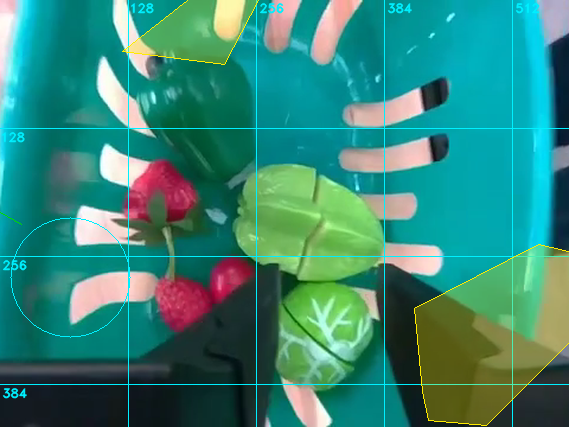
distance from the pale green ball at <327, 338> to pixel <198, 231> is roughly 7.7 cm
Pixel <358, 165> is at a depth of 22.1 cm.
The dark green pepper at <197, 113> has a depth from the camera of 16.1 cm.
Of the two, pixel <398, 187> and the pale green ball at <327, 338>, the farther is pixel <398, 187>.
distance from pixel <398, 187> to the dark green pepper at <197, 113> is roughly 10.9 cm
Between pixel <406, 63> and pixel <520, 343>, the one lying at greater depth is pixel <406, 63>.
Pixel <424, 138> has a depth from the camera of 18.8 cm.
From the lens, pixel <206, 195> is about 18.2 cm away.
